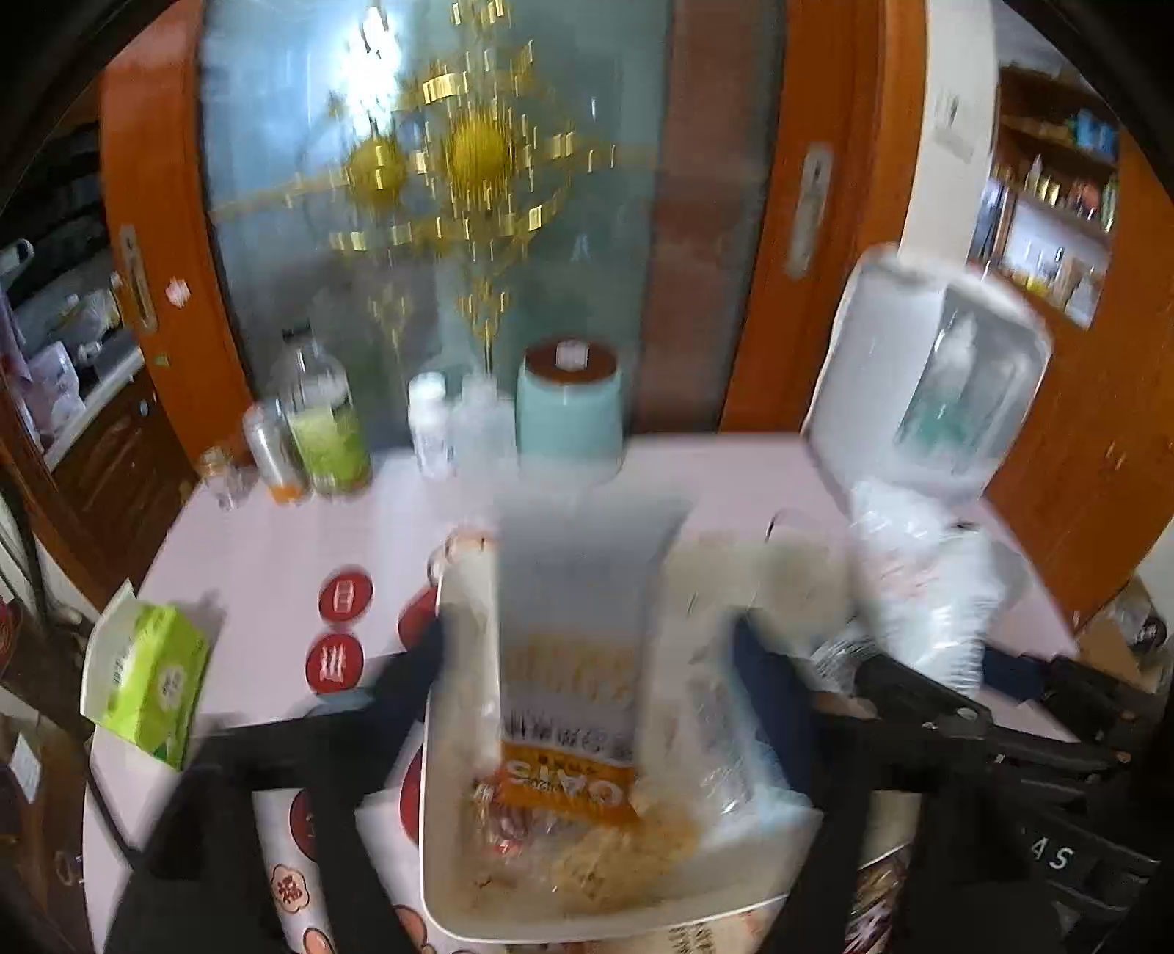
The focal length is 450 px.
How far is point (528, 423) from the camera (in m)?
0.41
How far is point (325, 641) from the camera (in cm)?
32.4
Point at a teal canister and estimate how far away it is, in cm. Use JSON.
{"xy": [569, 379], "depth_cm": 38.8}
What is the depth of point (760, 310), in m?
0.46
